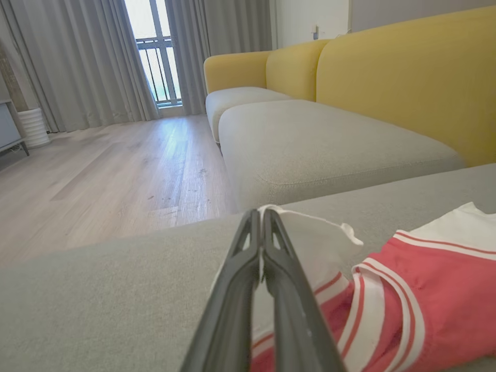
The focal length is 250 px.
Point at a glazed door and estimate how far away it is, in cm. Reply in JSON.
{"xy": [156, 31], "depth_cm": 306.0}
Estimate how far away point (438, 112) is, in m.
0.72
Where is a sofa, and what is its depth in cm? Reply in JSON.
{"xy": [332, 150], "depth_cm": 62.6}
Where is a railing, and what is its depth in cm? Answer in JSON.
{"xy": [159, 66], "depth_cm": 324.1}
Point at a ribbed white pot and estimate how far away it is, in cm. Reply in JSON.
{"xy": [33, 126], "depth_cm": 241.5}
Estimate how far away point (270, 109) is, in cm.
115.5
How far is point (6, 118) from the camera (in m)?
2.03
